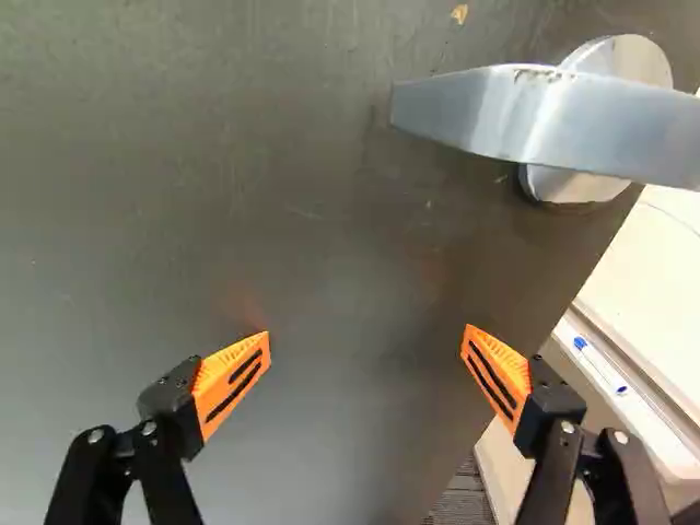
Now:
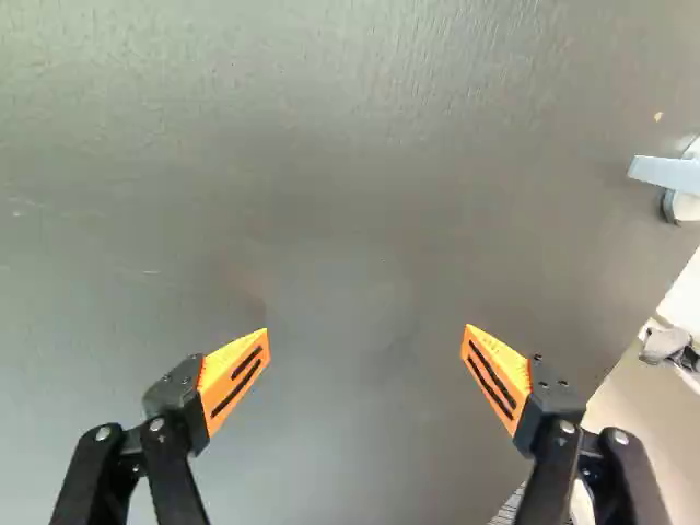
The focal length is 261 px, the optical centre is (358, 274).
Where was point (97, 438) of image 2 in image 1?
on the gripper
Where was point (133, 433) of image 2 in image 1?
on the gripper
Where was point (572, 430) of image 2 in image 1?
on the gripper
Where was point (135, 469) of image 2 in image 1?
on the gripper
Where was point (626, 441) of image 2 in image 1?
on the gripper
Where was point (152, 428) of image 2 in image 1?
on the gripper
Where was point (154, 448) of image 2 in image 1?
on the gripper
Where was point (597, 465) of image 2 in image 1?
on the gripper
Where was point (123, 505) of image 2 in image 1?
on the gripper
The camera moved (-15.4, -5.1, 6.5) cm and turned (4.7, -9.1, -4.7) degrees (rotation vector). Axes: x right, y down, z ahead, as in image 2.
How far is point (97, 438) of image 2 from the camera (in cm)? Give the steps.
Match in image 1: it moves with the camera, so can't triangulate
Depth by eye ≈ 9.7 cm
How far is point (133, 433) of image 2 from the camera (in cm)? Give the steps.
Match in image 1: it moves with the camera, so can't triangulate
Depth by eye ≈ 10.6 cm
